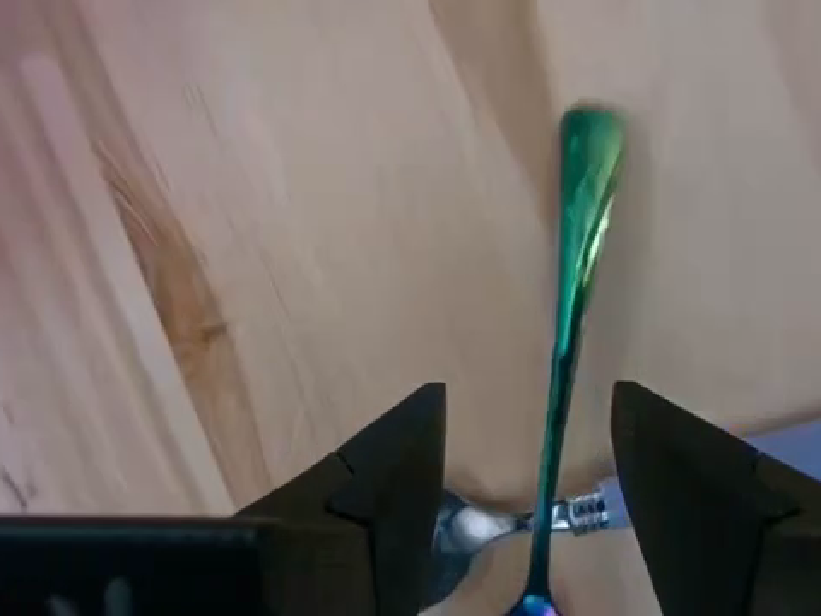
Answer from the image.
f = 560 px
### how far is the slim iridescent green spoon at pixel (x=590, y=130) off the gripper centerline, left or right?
0.6 inches right

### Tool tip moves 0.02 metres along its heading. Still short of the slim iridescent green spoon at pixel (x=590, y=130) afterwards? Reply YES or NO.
YES

